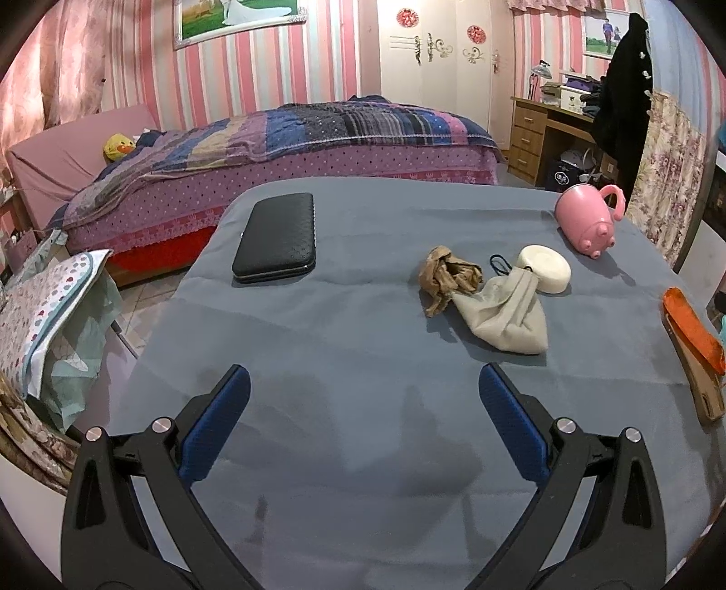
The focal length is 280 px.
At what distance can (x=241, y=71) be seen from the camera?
76.63 inches

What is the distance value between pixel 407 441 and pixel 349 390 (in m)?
0.048

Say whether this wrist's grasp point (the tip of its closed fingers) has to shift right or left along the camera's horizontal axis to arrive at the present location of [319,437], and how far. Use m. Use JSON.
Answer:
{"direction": "left", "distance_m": 0.024}

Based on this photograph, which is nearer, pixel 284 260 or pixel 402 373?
pixel 402 373

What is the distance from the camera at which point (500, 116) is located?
2348mm

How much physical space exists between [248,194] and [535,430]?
0.443 m

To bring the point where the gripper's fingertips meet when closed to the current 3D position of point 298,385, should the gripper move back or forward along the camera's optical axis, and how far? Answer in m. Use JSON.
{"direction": "forward", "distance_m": 0.037}

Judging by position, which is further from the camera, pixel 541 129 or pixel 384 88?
pixel 384 88

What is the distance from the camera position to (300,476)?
12.4 centimetres

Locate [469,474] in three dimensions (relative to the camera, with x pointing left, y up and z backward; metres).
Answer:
(-0.058, -0.101, -0.120)

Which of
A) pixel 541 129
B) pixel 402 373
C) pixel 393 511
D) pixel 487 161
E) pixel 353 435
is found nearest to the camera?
pixel 393 511

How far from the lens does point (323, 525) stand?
0.103 meters

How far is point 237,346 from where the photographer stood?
0.190 meters

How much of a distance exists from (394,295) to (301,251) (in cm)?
9.5

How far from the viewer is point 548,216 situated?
0.324 metres

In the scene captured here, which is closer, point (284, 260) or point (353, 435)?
point (353, 435)

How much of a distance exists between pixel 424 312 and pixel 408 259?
0.068m

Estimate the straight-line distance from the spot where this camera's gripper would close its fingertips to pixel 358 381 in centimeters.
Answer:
4.6

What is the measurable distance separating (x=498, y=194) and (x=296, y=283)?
0.333m

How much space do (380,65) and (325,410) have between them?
8.517 ft

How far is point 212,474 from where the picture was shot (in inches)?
4.68

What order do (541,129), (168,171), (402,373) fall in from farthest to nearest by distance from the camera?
(541,129), (168,171), (402,373)

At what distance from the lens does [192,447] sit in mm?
60

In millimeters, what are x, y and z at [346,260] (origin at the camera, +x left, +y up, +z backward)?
(15, 26, -261)

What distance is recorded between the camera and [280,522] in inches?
4.05

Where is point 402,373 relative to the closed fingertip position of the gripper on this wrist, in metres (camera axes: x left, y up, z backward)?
(-0.026, -0.019, -0.043)

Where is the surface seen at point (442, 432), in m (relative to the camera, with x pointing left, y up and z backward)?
(-0.046, -0.082, -0.142)
